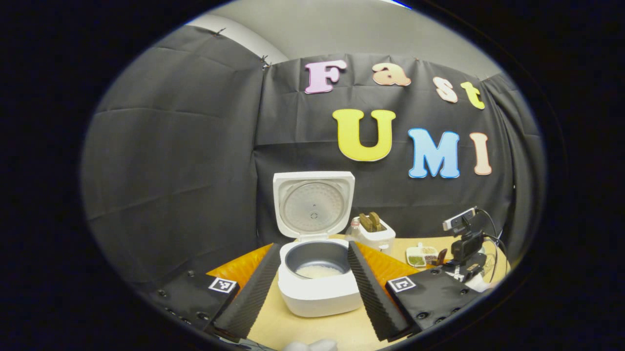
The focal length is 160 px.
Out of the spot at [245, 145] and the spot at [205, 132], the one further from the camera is the spot at [245, 145].
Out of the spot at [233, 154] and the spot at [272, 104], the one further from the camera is the spot at [272, 104].
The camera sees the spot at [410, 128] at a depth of 0.760 m.
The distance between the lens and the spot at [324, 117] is 0.914 m.
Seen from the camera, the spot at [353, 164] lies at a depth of 0.886 m.
